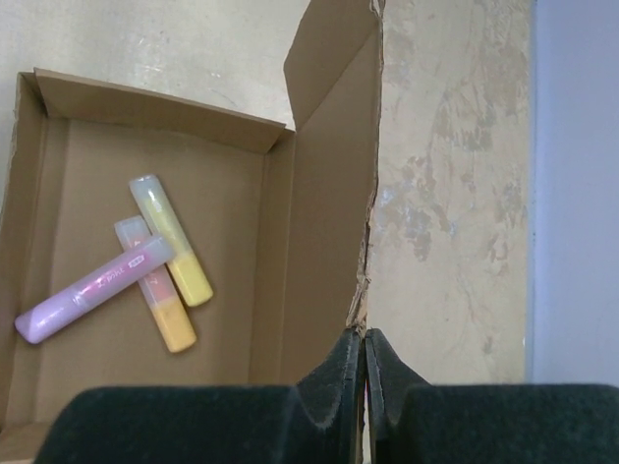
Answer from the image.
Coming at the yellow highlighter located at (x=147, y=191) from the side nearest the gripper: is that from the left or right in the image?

right

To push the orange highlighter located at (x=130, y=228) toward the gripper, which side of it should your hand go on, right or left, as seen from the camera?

left

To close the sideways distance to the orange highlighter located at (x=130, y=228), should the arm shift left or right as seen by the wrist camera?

left

